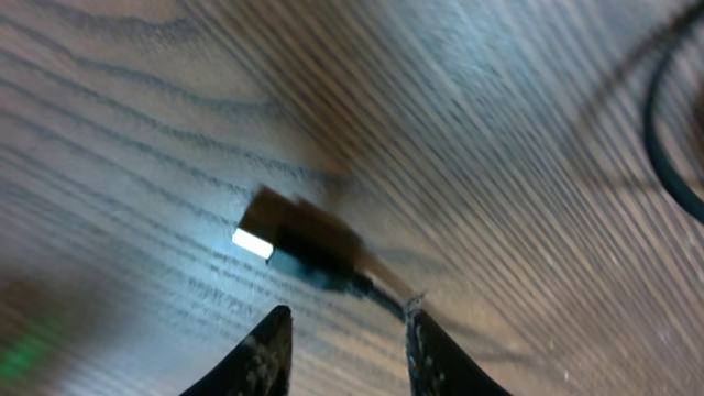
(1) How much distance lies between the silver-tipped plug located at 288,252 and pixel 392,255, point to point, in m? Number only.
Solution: 0.036
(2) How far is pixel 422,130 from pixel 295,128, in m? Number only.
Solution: 0.039
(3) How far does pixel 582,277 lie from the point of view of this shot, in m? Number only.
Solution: 0.134
